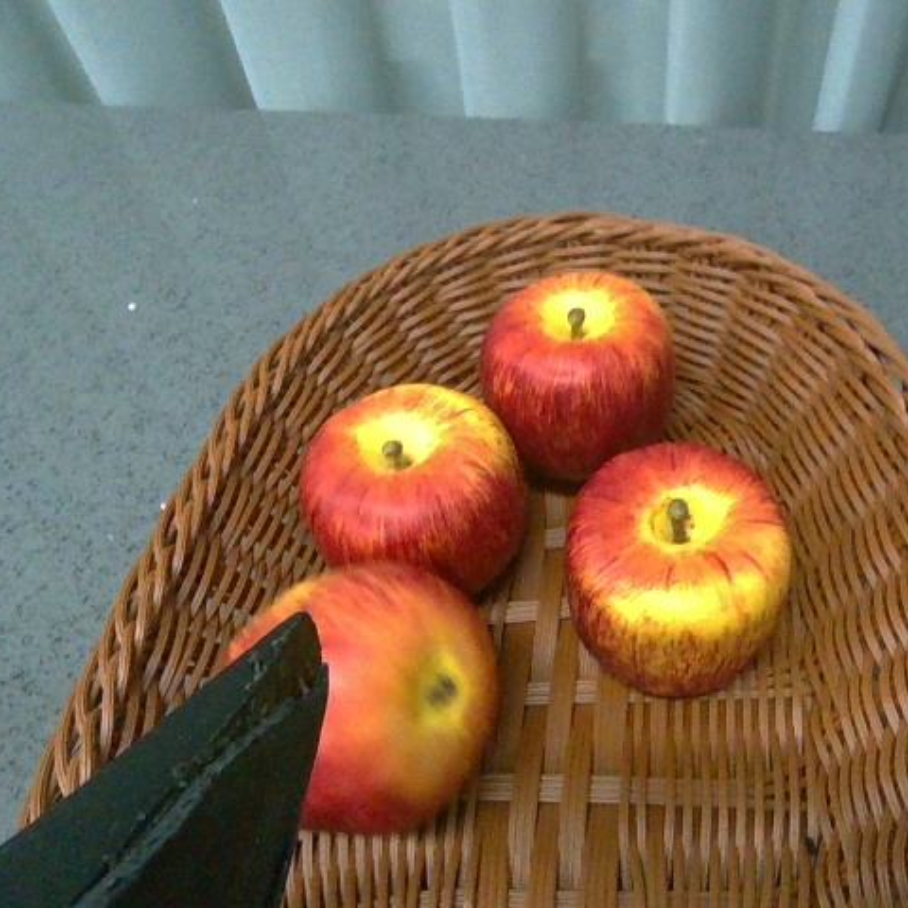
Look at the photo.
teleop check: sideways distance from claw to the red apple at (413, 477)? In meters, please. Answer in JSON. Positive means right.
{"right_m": -0.05}

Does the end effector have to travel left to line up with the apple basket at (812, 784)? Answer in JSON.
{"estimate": false}

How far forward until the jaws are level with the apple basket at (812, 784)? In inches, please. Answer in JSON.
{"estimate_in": 3}

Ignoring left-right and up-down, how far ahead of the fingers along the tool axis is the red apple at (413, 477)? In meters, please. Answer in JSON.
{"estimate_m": 0.12}

